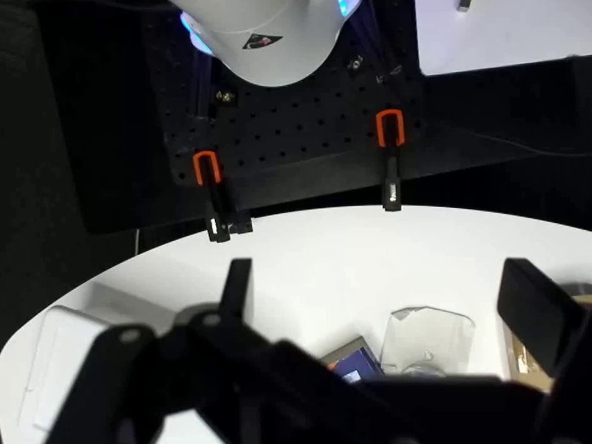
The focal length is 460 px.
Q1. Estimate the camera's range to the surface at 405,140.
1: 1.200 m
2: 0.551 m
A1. 2

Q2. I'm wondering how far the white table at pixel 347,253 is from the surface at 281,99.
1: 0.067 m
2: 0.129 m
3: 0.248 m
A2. 3

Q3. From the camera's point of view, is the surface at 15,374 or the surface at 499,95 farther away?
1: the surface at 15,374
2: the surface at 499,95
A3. 1

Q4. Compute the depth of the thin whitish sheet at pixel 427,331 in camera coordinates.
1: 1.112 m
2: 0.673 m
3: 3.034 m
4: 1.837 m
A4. 2

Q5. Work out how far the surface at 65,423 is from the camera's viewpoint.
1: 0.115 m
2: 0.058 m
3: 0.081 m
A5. 3

